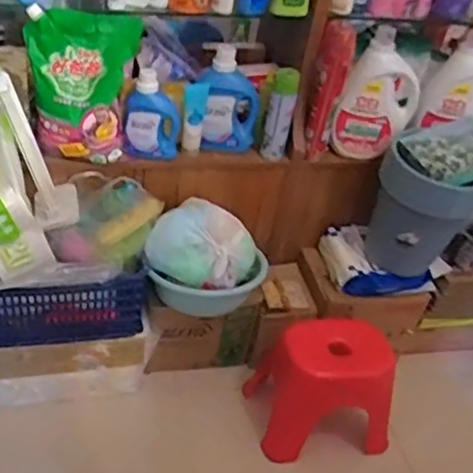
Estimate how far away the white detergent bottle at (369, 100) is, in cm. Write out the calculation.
Endpoints: (396, 31), (336, 153)
Physical size ≈ 37.1 cm
Size in pixels = √((396 - 336)² + (153 - 31)²) = 136 px
Focal length ≈ 620 px
Depth = focal length × physical size / size in pixels = 620 × 37.1 / 136 = 169.1 cm
